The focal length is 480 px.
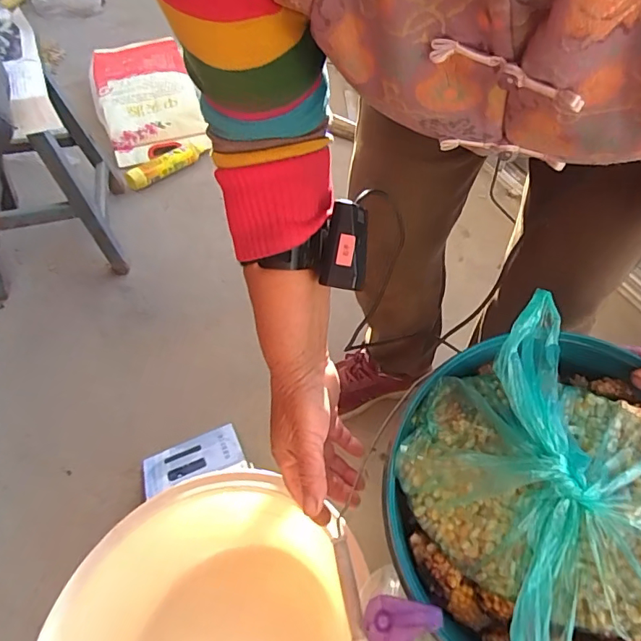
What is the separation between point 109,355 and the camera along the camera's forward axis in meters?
1.04

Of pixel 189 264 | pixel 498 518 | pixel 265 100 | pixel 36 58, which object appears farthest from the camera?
pixel 189 264

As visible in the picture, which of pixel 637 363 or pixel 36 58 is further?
pixel 36 58

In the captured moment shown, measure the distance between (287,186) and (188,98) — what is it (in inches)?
51.06

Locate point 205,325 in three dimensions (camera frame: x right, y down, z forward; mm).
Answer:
(-252, 7, 1099)

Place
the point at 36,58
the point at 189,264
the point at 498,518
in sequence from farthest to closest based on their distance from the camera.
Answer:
the point at 189,264 → the point at 36,58 → the point at 498,518

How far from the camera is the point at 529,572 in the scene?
0.33 m

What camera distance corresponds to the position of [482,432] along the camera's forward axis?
1.259ft

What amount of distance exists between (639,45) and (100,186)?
47.61 inches

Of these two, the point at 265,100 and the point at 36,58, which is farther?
the point at 36,58

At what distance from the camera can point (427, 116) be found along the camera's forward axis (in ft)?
0.95

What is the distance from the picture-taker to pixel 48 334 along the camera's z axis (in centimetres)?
106.7

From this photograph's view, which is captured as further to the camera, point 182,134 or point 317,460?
point 182,134

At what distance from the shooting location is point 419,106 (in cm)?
28.0

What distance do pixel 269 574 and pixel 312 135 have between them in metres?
0.61

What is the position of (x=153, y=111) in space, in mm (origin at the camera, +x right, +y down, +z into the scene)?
(-500, -635, 1440)

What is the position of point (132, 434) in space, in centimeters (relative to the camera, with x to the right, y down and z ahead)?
(-34.4, 20.5, 94.9)

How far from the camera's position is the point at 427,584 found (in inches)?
15.24

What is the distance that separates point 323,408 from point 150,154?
4.118ft

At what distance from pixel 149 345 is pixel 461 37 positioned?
0.97 m

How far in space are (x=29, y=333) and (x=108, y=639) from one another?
677 millimetres

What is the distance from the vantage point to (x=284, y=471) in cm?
43.1

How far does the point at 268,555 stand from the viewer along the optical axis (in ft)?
2.39
